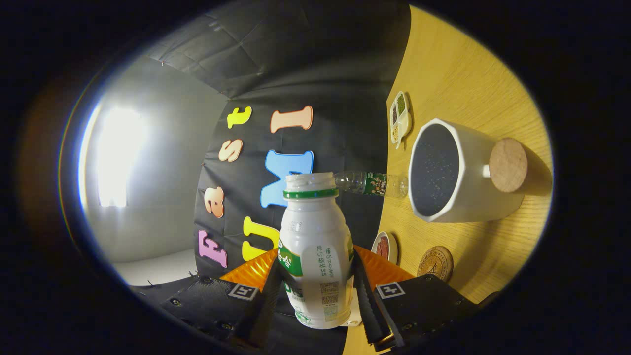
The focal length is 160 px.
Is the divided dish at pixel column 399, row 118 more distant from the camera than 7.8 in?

yes

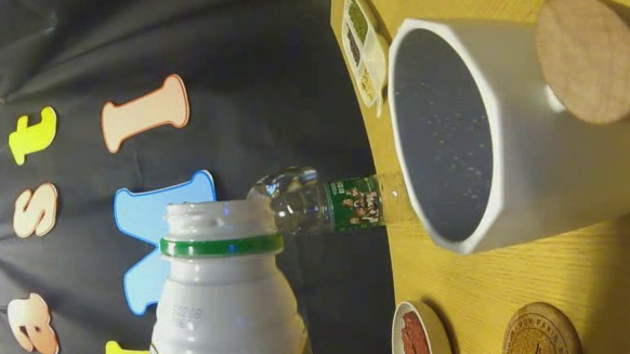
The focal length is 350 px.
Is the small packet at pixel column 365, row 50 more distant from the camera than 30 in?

no

